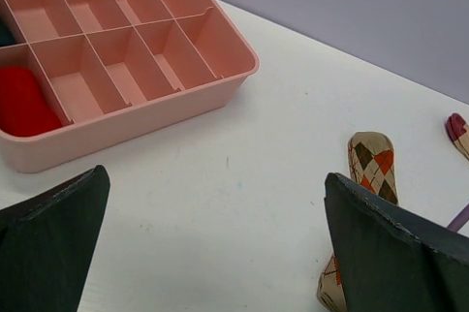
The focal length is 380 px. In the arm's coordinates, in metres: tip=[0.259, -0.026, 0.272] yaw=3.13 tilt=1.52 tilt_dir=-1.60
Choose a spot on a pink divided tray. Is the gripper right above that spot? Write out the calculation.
Pink divided tray: at (131, 49)
Going straight down, the gripper lands at: (111, 308)
Gap right in the picture ≈ -0.039 m (measured in the arm's xy plane; from this camera angle, the point appears right of the landing spot)
Gap up in the picture ≈ 0.284 m
Picture right, in the arm's axes = (cos(yaw), sin(yaw)) = (cos(3.13), sin(3.13)) = (-1.000, 0.012)
Picture up, in the arm's axes = (-sin(yaw), cos(yaw)) = (-0.012, -1.000)
Move = gap right · picture right + gap up · picture up = -0.039 · (-1.000, 0.012) + 0.284 · (-0.012, -1.000) = (0.036, -0.284) m
Goal = tip + move = (0.259, -0.026) + (0.036, -0.284) = (0.295, -0.310) m
Length of the move = √(0.036² + (-0.284)²) = 0.286 m
Lined up (within 0.02 m)? 0.286 ≥ 0.02, so no
